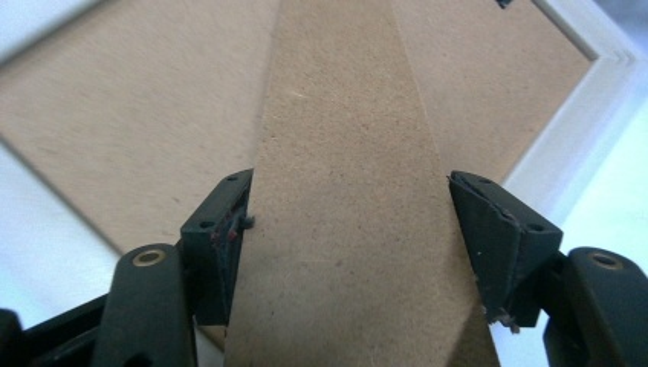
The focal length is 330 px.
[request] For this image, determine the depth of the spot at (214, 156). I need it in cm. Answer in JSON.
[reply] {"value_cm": 13.3}
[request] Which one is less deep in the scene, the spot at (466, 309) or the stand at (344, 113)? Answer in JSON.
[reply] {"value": "spot at (466, 309)"}
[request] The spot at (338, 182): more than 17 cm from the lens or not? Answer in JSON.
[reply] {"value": false}
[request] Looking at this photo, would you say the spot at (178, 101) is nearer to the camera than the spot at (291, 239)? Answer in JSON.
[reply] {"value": false}
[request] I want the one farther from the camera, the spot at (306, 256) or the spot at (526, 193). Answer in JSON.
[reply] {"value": "spot at (526, 193)"}
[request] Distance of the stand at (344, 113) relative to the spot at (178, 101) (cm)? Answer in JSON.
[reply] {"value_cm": 8.1}
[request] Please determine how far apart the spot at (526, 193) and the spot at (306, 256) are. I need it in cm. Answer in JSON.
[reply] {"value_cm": 10.9}
